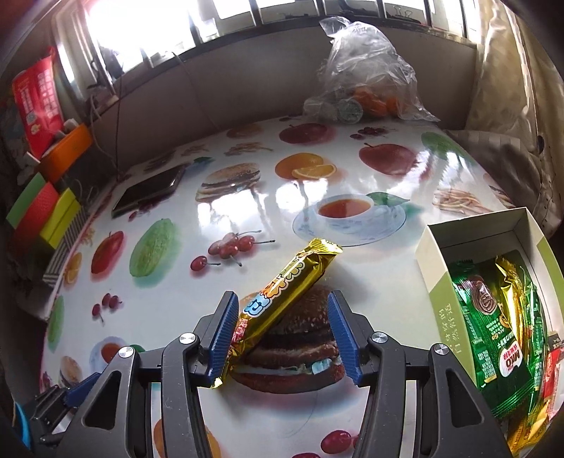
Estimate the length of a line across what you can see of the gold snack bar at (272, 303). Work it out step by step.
Real size: about 2.4 cm
Edge pixels: (259, 292), (284, 315)
Size in pixels = sqrt((284 - 259)^2 + (315 - 292)^2) = 34 px
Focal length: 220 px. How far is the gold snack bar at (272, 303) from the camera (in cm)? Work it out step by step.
Distance from the camera = focal length * real size / size in pixels = 220 * 2.4 / 34 = 15.5 cm
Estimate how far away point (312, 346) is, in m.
0.135
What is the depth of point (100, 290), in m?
0.214
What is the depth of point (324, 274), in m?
0.168
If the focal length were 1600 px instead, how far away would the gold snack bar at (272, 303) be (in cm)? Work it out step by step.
Distance from the camera = focal length * real size / size in pixels = 1600 * 2.4 / 34 = 112.9 cm
